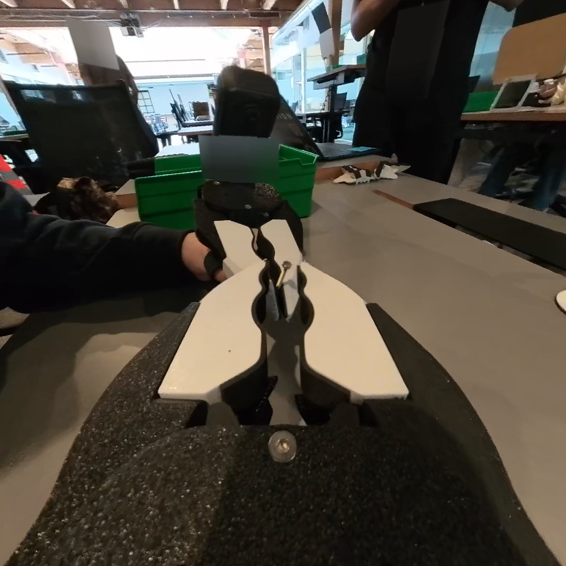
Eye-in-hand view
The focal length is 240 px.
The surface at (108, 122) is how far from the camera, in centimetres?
Estimated at 112.2 centimetres.

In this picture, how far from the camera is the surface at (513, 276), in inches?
About 10.6 inches.

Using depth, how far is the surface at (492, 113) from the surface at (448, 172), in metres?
They're about 0.633 metres apart.

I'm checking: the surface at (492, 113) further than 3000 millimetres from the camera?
No

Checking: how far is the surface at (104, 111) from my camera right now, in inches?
The camera is 43.6 inches from the surface at (104, 111).

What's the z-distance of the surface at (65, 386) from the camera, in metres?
Close to 0.192 metres.

